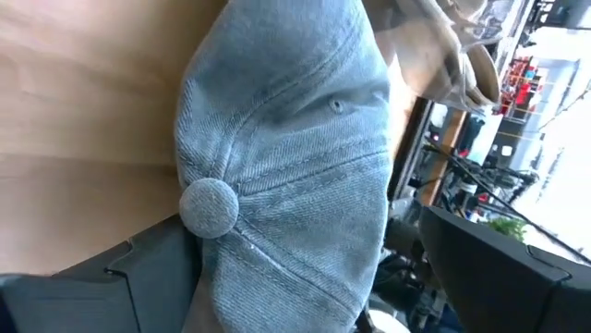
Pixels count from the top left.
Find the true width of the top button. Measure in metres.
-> 0.016m.
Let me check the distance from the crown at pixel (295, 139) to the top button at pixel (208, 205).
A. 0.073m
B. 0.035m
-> B.
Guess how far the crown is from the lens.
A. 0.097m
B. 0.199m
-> A.
